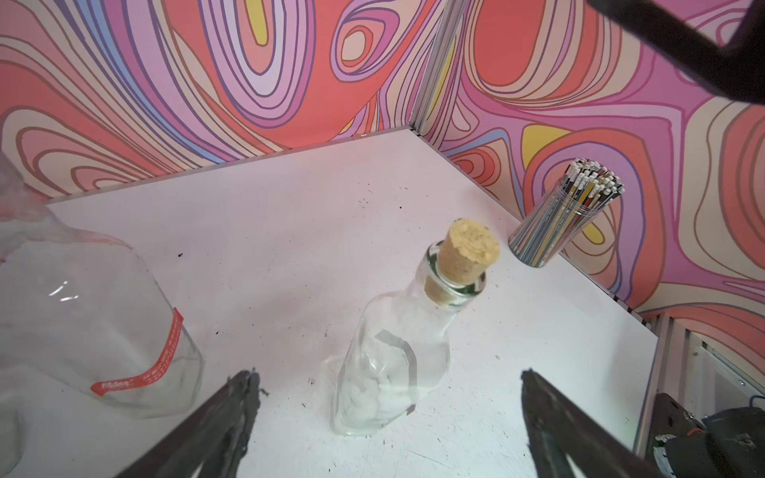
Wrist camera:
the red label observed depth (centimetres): 18.7
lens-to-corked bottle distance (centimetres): 16.8
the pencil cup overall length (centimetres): 14.4
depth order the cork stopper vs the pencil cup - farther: pencil cup
